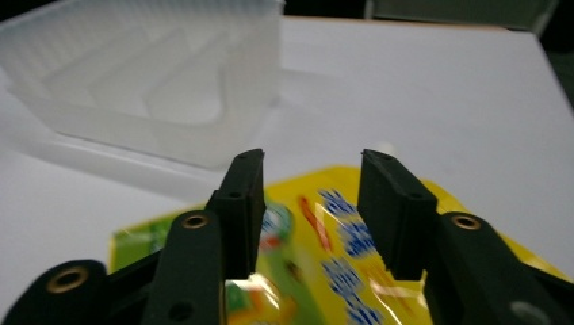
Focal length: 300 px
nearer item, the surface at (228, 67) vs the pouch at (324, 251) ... pouch at (324, 251)
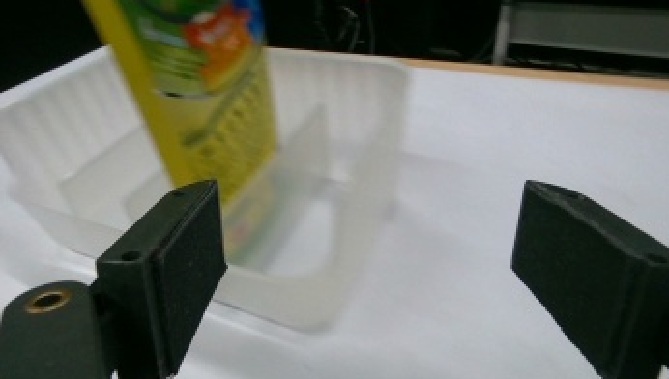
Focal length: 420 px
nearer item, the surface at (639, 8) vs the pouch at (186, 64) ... pouch at (186, 64)
